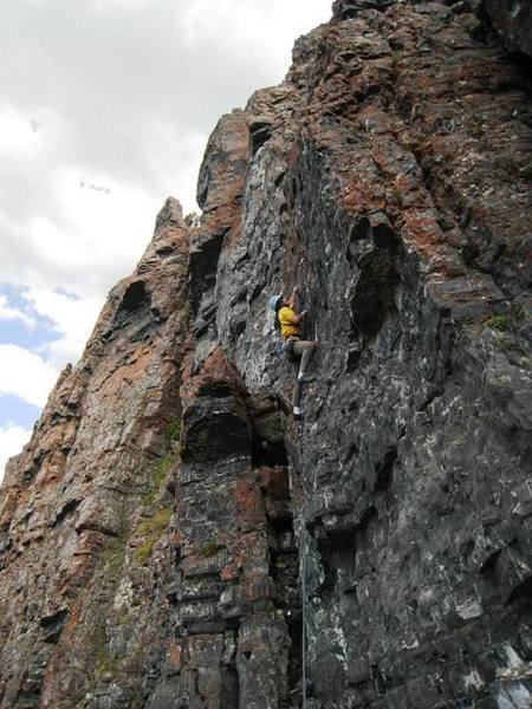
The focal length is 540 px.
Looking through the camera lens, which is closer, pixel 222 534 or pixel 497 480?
pixel 497 480

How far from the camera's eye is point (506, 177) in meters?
8.61

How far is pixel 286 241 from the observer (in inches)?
691

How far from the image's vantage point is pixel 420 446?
782 cm

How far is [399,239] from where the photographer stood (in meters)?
9.03

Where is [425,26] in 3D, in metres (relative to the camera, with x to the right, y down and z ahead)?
(3.80, -7.83, 12.87)

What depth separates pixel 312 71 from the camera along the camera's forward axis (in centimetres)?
1551

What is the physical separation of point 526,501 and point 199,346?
20.7m

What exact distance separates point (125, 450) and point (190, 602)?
1359 cm

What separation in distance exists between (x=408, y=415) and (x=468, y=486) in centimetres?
172

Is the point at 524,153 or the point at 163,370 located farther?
the point at 163,370

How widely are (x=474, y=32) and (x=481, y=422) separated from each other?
9505 mm

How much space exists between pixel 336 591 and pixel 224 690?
3208mm

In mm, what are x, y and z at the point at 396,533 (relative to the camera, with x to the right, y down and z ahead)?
(1938, 2656, 7996)

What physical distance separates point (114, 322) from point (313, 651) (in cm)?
2832

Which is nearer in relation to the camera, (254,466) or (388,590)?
(388,590)

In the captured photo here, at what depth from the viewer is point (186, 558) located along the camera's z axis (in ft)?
42.0

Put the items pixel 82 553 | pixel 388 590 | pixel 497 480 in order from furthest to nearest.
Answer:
1. pixel 82 553
2. pixel 388 590
3. pixel 497 480

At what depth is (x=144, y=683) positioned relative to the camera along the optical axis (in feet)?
48.3

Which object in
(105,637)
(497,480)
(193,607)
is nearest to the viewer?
(497,480)

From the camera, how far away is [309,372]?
1243 cm

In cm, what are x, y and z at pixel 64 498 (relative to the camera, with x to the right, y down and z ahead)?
(-950, 677, 2542)

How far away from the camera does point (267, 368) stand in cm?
1659
